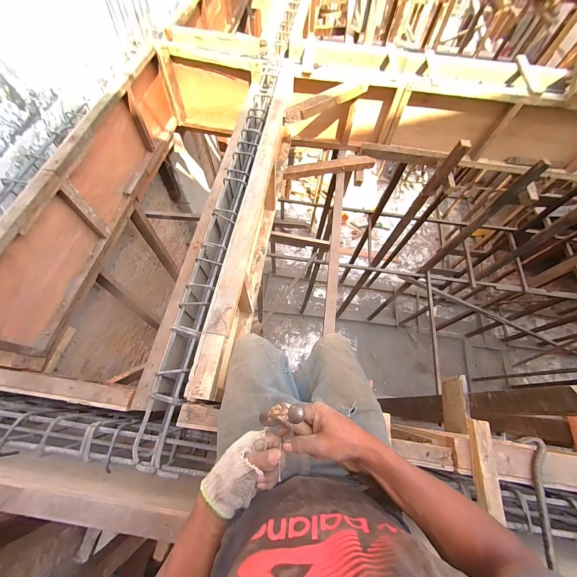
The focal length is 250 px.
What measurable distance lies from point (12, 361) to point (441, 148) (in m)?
2.345

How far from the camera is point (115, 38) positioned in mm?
1234

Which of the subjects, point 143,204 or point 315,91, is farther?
point 143,204

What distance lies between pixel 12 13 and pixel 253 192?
107.6cm

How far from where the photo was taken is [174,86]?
4.744ft

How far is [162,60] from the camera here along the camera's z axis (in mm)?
1323

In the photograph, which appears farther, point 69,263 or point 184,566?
point 69,263

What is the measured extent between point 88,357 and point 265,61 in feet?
6.662

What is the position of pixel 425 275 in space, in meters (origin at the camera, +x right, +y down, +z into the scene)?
(1.424, -0.135, 2.588)

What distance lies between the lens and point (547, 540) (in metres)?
0.511

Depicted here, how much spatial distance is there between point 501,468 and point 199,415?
72.0cm

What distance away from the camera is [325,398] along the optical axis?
0.555 metres

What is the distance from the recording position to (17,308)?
2.967ft

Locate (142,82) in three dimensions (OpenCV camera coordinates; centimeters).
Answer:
(-73.7, -104.1, 125.6)

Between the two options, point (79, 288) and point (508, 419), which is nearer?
point (79, 288)

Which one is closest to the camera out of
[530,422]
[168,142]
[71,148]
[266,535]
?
[266,535]

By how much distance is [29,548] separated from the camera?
4.443 ft

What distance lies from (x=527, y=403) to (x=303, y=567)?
903 millimetres

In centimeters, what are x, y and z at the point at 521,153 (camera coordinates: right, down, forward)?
(141.7, -82.1, 151.6)

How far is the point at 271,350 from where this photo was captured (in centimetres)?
61.0

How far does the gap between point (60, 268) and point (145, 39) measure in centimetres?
137.1

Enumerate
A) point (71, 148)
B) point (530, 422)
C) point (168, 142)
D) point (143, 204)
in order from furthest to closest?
point (143, 204) → point (168, 142) → point (530, 422) → point (71, 148)

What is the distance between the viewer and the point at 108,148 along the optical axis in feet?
3.777
